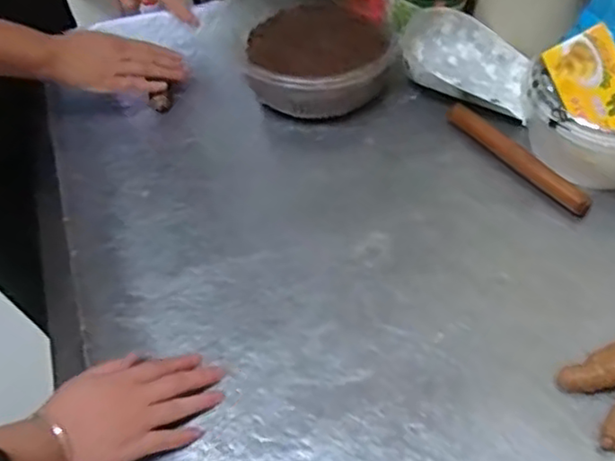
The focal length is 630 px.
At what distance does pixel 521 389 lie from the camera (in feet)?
2.024

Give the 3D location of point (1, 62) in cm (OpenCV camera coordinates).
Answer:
(-35.7, -20.5, 85.8)

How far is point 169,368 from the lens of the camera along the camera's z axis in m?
0.672

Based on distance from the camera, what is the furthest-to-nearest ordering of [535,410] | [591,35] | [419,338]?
[591,35], [419,338], [535,410]

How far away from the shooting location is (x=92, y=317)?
738 millimetres

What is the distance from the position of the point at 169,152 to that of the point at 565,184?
514mm

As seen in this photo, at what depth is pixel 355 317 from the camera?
68.5 centimetres

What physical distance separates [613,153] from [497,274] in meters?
0.198

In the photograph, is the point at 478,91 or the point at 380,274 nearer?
the point at 380,274

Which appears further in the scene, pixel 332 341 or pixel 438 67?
pixel 438 67

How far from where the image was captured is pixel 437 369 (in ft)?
2.107

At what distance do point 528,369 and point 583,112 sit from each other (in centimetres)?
33.4

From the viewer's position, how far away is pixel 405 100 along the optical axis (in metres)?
0.894

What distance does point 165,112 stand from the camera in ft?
3.105

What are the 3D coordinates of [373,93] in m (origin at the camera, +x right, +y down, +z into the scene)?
(0.095, -0.191, 0.876)

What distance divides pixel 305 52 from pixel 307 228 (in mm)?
339

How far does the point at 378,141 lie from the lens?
33.60 inches

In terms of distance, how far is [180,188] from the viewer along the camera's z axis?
0.836 meters

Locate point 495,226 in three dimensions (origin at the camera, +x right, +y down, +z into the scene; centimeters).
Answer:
(23.1, -0.5, 74.8)

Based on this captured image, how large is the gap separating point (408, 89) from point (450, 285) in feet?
1.113

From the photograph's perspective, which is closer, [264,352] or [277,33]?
[264,352]

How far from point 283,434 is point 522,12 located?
0.641 metres

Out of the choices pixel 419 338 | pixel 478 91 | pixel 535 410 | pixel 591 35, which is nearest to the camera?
pixel 535 410
